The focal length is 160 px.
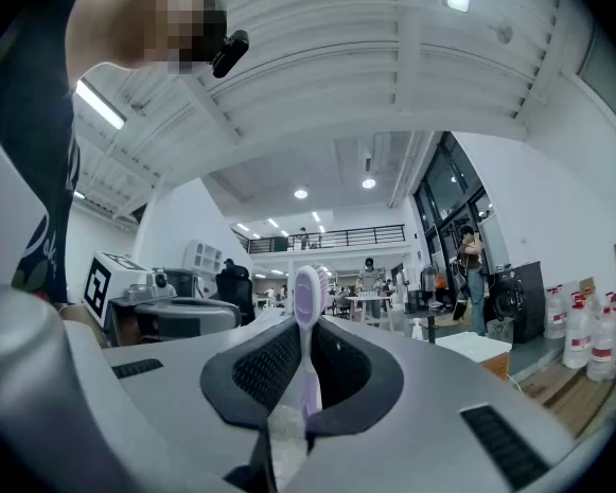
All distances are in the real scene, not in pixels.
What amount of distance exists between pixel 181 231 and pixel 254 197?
5.591 m

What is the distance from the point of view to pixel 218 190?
23.244 ft

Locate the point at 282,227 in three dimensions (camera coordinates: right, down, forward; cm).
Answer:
(-134.3, -100.5, 832.4)

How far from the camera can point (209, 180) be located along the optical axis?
637.5cm

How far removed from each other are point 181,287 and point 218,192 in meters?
6.975

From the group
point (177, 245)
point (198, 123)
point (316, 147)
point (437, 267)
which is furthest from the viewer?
point (316, 147)

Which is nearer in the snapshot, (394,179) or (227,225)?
(227,225)

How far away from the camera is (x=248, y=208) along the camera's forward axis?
8.245 m

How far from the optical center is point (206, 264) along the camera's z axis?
3.496m

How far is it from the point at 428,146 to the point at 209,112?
17.460ft

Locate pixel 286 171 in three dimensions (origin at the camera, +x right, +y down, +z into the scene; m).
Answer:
(-0.886, -3.156, 6.253)

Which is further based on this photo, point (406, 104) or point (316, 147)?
point (316, 147)

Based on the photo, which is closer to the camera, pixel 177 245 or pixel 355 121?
pixel 355 121

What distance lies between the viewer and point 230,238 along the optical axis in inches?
186.92

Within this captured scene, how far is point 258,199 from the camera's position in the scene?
819.7 centimetres

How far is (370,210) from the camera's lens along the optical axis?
288.04 inches

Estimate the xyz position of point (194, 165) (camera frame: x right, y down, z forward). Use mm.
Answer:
(-1564, -1096, 1767)

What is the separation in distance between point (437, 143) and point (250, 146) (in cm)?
504.9

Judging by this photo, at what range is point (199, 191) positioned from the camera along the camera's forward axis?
3.397 metres

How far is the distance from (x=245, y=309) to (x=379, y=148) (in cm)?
577.9

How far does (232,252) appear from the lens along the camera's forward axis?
15.701 ft

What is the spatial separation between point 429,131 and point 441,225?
107.18 inches

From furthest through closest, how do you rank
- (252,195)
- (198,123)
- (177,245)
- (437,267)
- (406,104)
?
(252,195), (437,267), (177,245), (198,123), (406,104)
